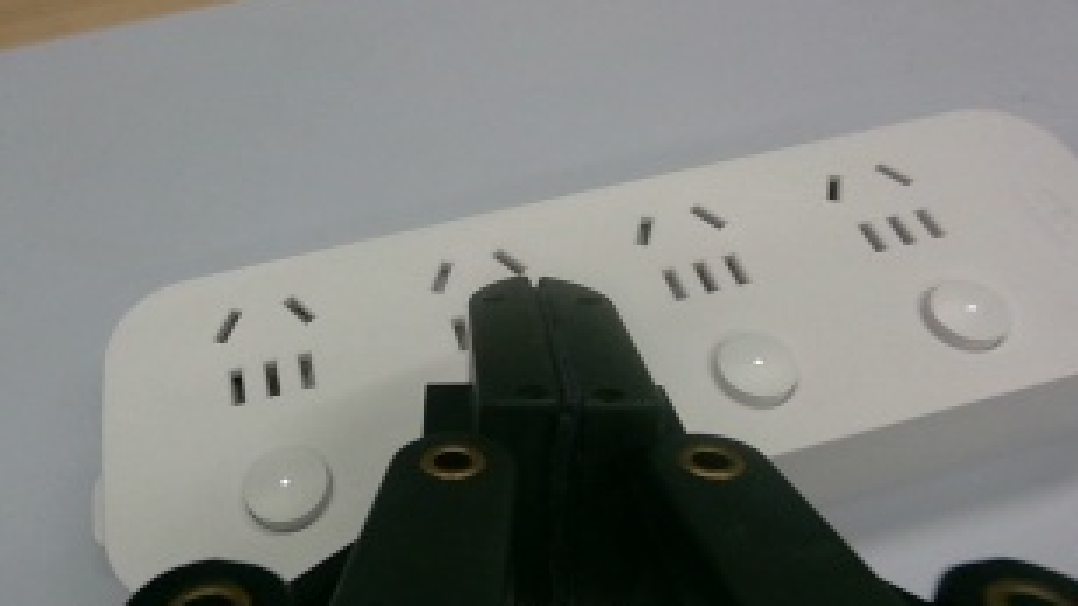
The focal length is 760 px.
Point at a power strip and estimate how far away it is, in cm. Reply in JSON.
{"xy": [897, 295], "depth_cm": 14.4}
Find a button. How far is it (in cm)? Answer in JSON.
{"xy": [285, 481], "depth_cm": 12.5}
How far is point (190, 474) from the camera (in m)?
0.128
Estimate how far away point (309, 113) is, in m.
0.231
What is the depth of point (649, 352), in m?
0.138
